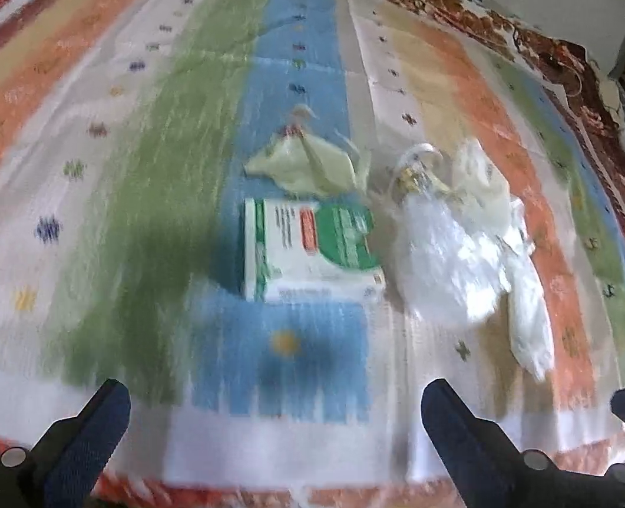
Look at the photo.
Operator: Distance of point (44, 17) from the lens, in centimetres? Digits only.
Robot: 38.1
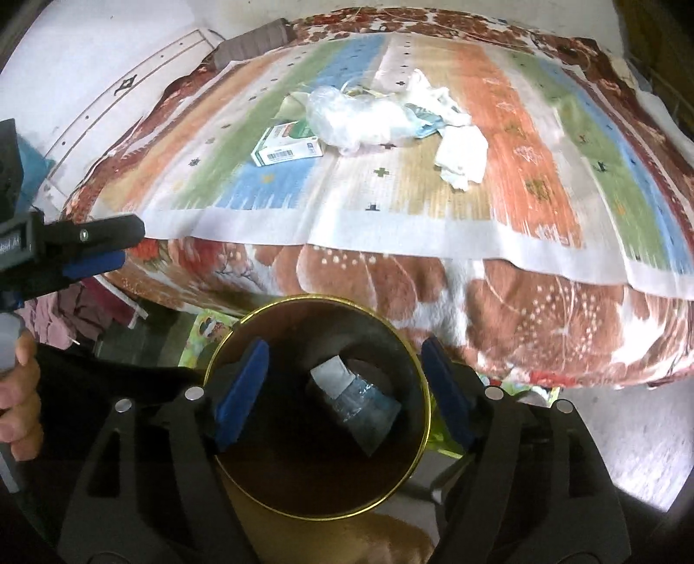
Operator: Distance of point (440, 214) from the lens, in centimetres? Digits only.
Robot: 23.4
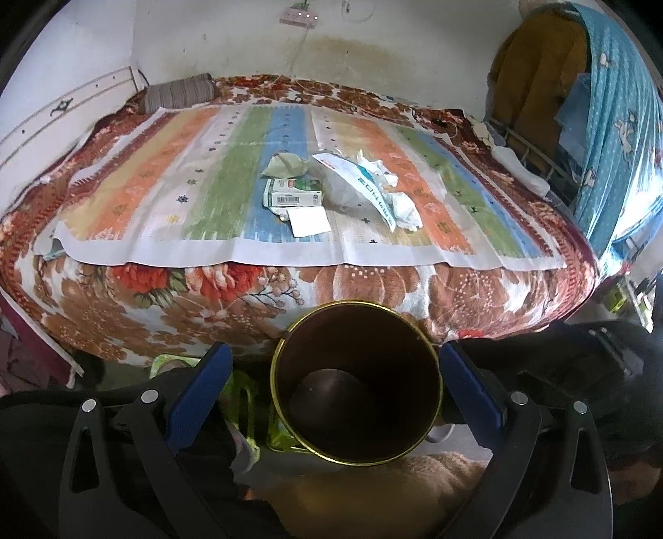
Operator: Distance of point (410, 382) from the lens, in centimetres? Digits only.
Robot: 39.8
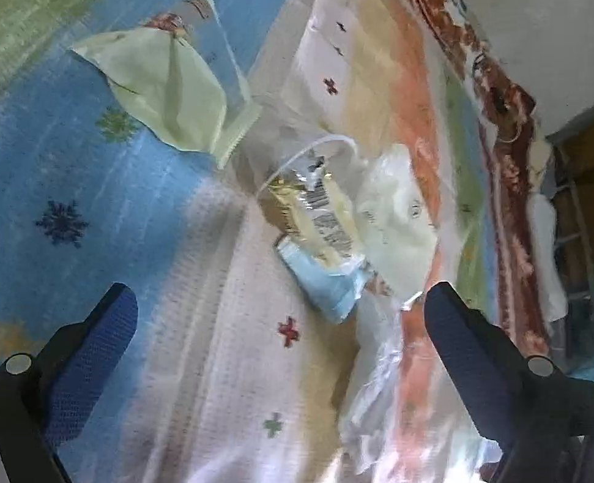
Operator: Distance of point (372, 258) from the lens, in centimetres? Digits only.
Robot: 25.7
